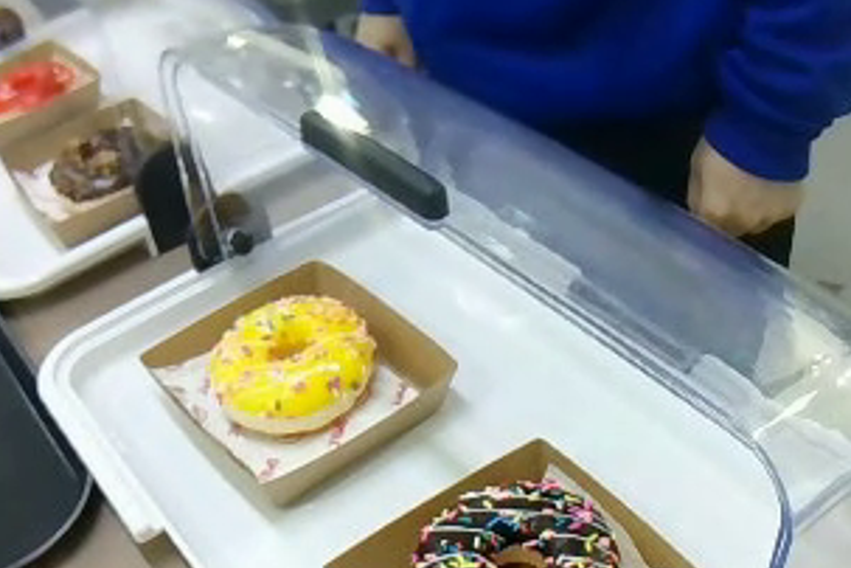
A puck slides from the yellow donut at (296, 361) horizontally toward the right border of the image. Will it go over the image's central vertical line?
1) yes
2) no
1) yes
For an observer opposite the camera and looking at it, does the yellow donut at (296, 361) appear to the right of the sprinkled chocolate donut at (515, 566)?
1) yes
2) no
1) yes
